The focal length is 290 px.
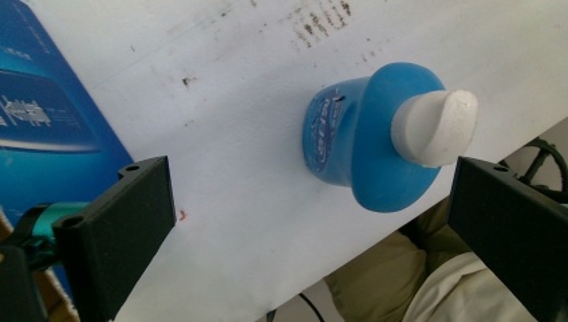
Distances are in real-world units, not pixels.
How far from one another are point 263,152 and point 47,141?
0.581 ft

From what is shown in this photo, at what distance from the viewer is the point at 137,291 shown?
304mm

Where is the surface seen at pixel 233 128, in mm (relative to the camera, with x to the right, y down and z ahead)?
(-52, -34, 299)

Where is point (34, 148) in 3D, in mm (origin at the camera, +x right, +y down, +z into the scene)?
(-146, -8, 168)

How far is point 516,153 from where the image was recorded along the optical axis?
102.5 cm

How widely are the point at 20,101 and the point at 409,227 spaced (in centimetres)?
58.5

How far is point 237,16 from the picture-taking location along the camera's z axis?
288mm

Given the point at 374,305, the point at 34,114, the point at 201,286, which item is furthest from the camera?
the point at 374,305

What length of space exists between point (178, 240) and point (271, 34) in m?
0.23

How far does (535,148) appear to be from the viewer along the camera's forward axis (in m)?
1.01

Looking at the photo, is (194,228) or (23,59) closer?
(23,59)

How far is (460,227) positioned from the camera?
0.10 m

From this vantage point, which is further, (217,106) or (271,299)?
(271,299)

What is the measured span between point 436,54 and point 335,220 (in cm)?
21.3

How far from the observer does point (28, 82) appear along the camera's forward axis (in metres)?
0.20

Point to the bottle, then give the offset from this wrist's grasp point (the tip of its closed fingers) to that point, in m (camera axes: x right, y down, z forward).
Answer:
[365,137], offset (0.032, -0.019, 0.034)

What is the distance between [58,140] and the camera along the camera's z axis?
0.636 ft

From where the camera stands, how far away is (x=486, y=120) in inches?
13.04
